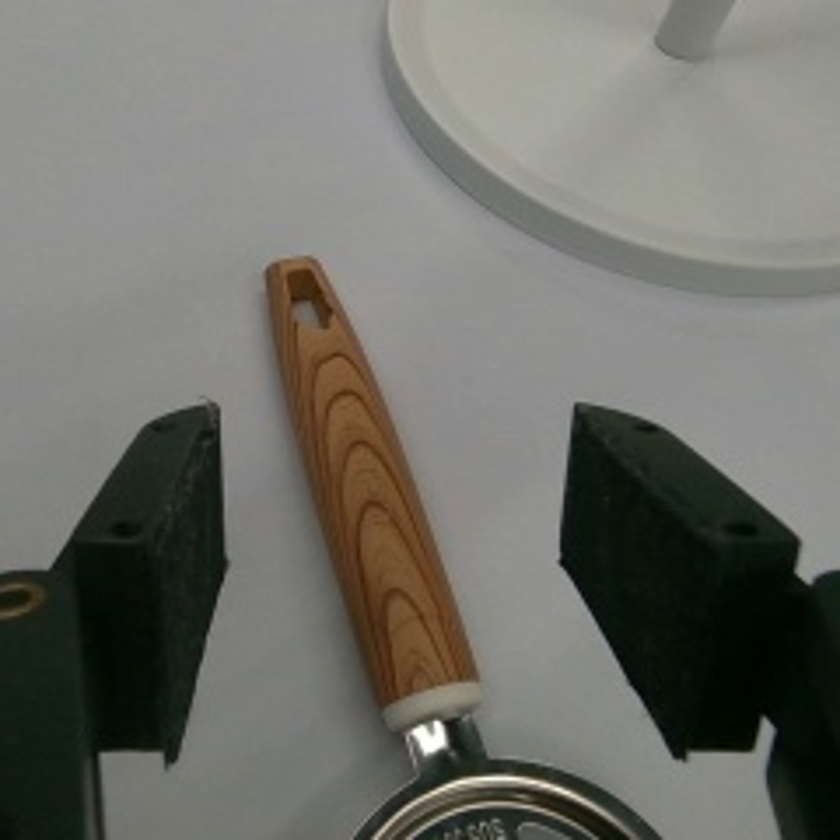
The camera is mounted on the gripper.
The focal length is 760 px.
Prompt: Determine whether the wooden handle is narrower than 1 cm. (yes/no)
Response: no

